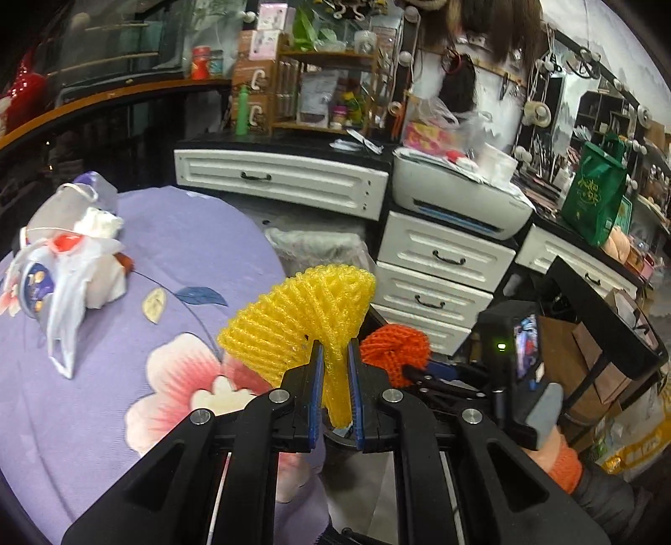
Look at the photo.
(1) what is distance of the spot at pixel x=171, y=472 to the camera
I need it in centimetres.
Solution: 4.5 centimetres
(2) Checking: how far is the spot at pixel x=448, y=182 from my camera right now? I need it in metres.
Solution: 0.569 metres
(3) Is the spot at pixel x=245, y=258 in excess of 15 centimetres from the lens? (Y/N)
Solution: Y
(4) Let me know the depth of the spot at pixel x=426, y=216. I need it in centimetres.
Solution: 69.3 centimetres
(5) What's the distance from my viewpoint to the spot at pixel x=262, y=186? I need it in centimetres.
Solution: 75.1 centimetres
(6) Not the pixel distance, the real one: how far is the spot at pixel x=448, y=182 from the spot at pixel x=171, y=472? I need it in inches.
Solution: 27.1 inches
